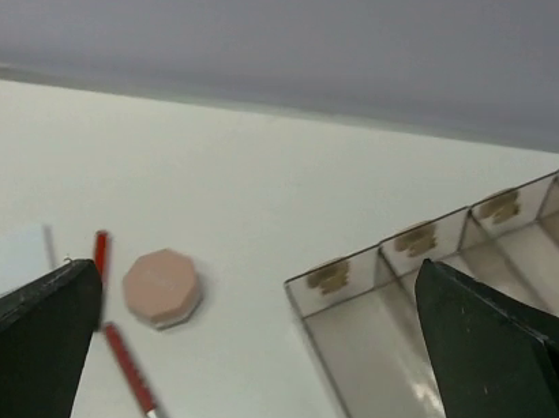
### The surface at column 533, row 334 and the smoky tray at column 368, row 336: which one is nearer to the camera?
The surface at column 533, row 334.

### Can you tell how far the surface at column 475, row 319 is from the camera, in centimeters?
11.1 centimeters.

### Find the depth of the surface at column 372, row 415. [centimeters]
40.2 centimeters.

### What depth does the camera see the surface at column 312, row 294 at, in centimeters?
43.4 centimeters.

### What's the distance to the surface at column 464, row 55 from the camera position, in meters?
0.513 meters.

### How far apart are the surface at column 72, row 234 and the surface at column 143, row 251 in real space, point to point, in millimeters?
83 millimeters.

